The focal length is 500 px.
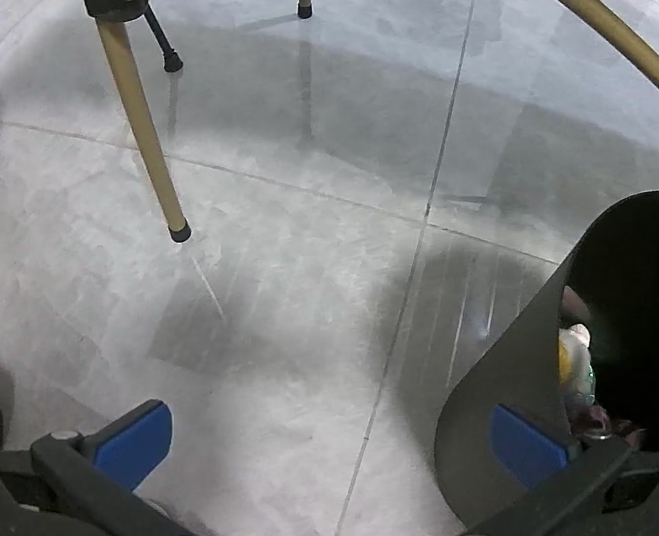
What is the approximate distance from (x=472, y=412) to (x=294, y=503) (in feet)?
0.629

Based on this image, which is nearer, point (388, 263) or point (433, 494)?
point (433, 494)

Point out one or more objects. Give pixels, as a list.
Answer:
- bin (502,371)

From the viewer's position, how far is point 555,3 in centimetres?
76.4

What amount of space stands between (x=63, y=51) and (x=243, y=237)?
487 mm

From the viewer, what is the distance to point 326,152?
0.574 meters

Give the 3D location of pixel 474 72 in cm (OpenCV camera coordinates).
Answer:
(20.4, -27.8, 65.1)

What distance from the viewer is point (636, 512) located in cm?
5.9

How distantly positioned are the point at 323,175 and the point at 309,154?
0.117 feet

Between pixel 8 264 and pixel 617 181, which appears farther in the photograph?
pixel 617 181

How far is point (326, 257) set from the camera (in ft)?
1.678

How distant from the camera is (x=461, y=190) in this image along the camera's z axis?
1.822ft

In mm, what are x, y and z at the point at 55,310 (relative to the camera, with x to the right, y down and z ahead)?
(-292, 43, 476)

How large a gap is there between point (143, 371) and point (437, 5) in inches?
27.26

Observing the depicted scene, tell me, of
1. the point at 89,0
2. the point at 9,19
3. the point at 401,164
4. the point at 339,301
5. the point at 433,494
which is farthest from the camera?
the point at 9,19

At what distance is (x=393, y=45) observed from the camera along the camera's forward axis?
66.9 cm

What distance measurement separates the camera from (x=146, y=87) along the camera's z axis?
2.048 ft

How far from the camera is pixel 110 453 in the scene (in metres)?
0.098
